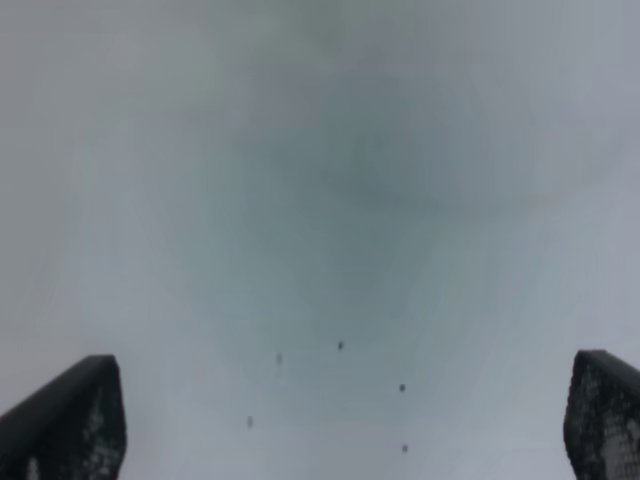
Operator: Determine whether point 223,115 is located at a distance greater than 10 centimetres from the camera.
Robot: Yep.
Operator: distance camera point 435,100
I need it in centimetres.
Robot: 28.6 centimetres.
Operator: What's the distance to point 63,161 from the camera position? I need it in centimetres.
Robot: 28.8 centimetres.
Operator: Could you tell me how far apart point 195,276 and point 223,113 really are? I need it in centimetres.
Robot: 7.8 centimetres.
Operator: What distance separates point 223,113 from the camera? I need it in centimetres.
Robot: 28.6 centimetres.
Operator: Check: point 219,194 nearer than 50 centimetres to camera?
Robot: Yep.
